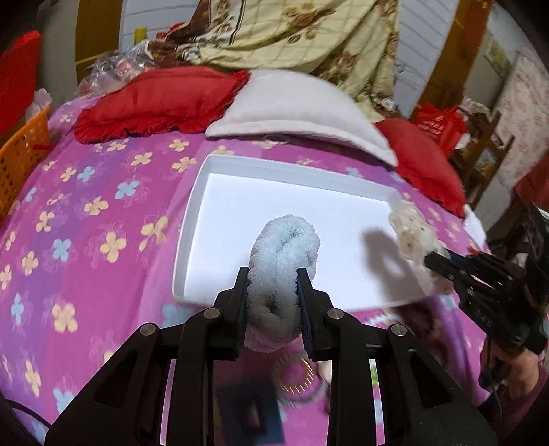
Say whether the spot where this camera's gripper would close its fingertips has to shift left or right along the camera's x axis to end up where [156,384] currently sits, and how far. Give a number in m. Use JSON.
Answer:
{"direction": "left", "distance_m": 0.036}

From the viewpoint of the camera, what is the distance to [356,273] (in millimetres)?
250

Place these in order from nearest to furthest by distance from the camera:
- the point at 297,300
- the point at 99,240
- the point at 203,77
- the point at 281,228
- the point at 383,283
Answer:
1. the point at 297,300
2. the point at 281,228
3. the point at 99,240
4. the point at 383,283
5. the point at 203,77

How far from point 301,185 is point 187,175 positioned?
17.5 centimetres

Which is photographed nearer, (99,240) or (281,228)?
(281,228)

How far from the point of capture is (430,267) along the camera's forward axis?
168 millimetres

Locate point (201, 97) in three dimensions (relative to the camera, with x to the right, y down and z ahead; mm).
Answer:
(-143, -261, 361)

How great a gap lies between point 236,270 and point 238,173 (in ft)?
0.504

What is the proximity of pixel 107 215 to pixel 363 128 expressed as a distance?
49.6cm

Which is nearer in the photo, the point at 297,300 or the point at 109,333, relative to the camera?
the point at 297,300

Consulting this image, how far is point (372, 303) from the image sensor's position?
228 mm

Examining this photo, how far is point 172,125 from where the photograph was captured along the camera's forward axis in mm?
354

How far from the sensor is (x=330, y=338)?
0.065 meters

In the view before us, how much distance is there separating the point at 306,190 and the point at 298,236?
216mm

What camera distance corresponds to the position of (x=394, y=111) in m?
0.862

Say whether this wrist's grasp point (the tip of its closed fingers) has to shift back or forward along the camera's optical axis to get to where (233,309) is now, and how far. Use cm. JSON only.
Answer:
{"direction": "back", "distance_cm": 5.2}

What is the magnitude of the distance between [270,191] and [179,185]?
129 mm

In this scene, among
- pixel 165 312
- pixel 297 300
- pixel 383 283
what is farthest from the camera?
pixel 383 283

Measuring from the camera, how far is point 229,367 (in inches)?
6.18

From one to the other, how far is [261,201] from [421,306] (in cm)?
28.6

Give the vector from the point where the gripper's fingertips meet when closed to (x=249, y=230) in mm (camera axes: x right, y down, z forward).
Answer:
(-26, -28, 125)

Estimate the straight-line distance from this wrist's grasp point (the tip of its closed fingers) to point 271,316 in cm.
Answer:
3.6

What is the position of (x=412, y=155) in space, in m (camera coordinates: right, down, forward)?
(0.379, -0.185, 0.457)

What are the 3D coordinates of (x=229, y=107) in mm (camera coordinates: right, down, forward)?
(-81, -225, 358)

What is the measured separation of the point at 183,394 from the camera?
0.124ft

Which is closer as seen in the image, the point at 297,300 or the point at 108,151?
the point at 297,300

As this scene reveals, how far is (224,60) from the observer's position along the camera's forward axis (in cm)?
57.6
